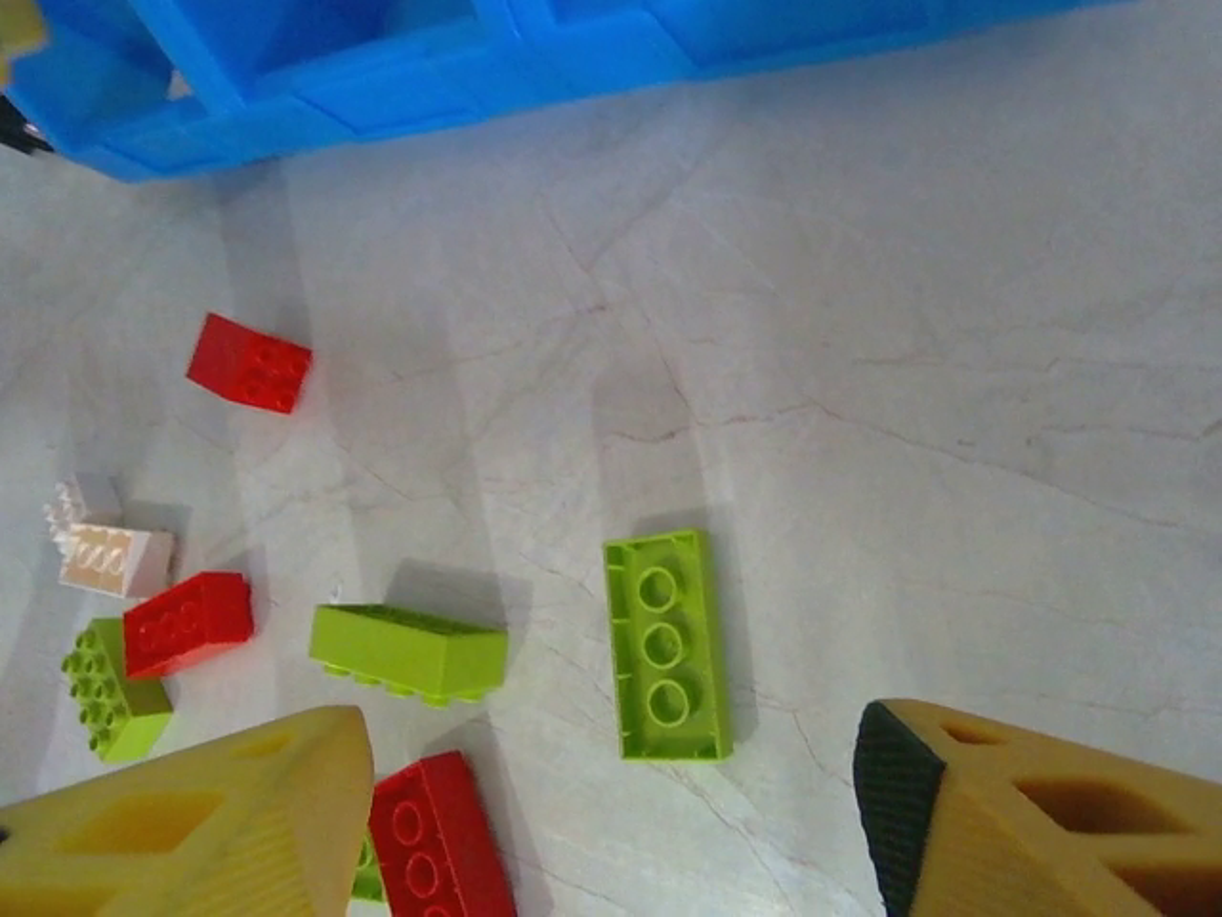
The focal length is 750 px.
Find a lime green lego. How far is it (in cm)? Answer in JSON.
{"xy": [673, 698], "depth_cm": 21.5}
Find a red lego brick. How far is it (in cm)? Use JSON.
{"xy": [434, 841], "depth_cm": 24.0}
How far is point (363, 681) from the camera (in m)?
0.252
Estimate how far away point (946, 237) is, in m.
0.203
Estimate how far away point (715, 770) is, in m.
0.214
